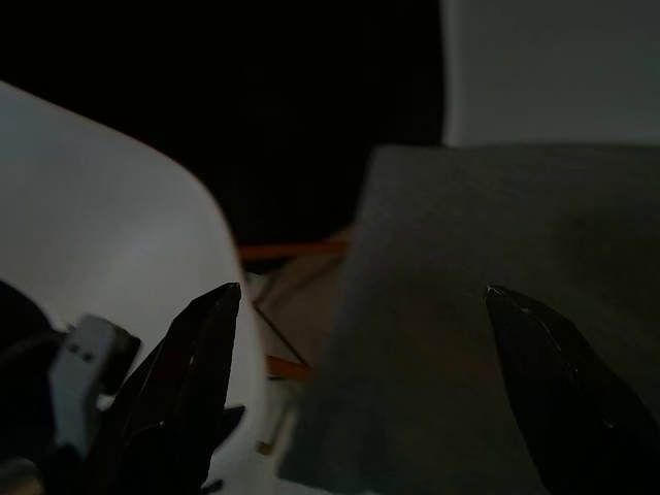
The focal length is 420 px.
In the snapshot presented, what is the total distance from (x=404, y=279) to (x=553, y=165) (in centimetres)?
14.1

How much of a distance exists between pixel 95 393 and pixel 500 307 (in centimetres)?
21.3

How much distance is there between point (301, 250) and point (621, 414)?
75.8 cm

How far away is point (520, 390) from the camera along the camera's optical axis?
0.095m

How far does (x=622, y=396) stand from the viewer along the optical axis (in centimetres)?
7.3

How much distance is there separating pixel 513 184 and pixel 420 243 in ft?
0.274

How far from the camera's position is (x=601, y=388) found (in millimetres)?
74

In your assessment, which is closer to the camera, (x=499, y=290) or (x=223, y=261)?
(x=499, y=290)

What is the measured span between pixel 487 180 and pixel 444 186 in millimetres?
31

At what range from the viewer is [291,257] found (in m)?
0.816

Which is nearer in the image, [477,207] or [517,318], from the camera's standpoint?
[517,318]

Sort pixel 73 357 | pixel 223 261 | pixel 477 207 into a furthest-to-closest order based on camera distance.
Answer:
pixel 223 261 > pixel 477 207 > pixel 73 357

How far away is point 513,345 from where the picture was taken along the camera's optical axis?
10.0 centimetres

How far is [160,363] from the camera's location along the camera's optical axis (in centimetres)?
7.8

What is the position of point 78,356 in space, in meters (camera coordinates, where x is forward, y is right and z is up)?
(0.227, -0.137, -0.062)

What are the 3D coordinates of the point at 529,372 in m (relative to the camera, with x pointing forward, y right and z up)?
(0.092, 0.044, -0.029)

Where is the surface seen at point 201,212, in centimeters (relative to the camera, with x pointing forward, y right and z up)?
(54.4, -16.8, 4.0)

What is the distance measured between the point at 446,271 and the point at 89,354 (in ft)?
0.720

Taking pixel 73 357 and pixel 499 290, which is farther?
pixel 73 357

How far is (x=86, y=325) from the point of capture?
9.30 inches

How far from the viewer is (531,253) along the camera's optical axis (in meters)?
0.280

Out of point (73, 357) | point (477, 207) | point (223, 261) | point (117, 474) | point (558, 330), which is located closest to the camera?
point (117, 474)

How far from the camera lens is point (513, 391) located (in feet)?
0.324
